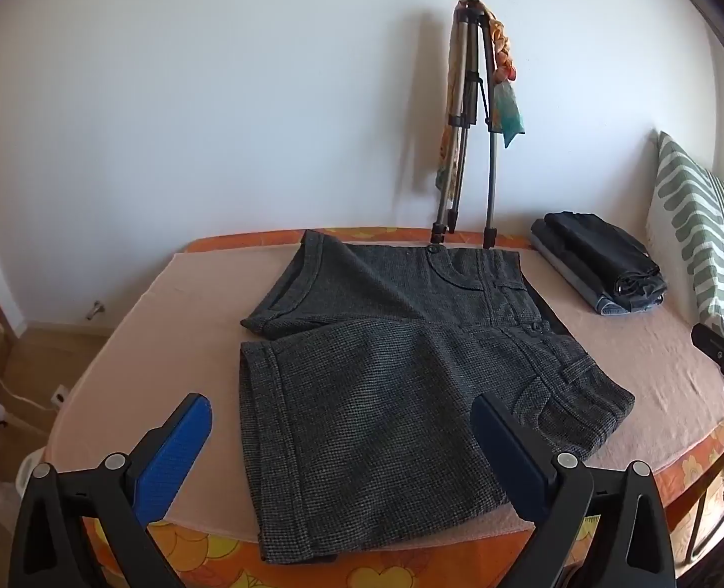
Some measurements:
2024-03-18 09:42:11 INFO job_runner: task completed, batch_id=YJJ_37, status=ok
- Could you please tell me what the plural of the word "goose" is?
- The plural of "goose" is "geese".
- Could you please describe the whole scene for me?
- A garment lies spread out on a table covered with a pale pink cloth, with an orange patterned cloth showing around the edges. Two gripper fingers with blue inner surfaces reach in from the bottom. Behind the table, a tripod stands against a plain wall, with folded clothes and a patterned cushion to the right.
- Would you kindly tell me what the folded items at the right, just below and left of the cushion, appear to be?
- A stack of folded dark clothes.
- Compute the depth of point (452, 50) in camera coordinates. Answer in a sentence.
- The camera is 16.1 inches from point (452, 50).
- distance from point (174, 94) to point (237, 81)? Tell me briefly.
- Estimated: 6.0 inches.
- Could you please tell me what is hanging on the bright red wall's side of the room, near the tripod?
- The wall is actually white; a colourful scarf-like cloth hangs there.
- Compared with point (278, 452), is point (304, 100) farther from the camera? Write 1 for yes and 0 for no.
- 1
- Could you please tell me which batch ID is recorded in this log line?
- The batch ID recorded in the log line is YJJ_37.
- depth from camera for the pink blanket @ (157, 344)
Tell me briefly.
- About 14.2 inches from the camera.
